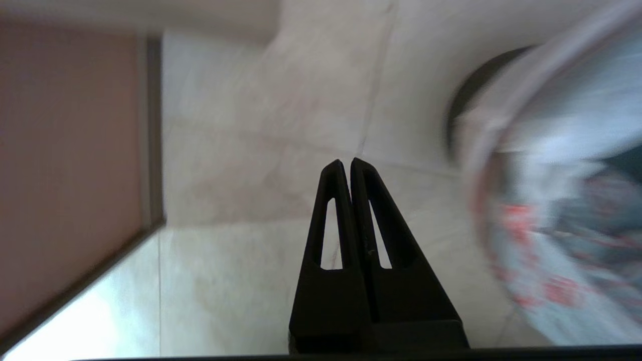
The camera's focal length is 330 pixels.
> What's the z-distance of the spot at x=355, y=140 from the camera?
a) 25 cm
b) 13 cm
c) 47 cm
c
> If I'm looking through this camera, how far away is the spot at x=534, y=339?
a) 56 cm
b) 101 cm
a
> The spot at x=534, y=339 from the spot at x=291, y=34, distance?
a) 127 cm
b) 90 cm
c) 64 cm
c
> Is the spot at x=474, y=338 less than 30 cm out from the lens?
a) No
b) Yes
a
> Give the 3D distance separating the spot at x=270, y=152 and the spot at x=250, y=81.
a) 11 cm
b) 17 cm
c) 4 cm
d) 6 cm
a
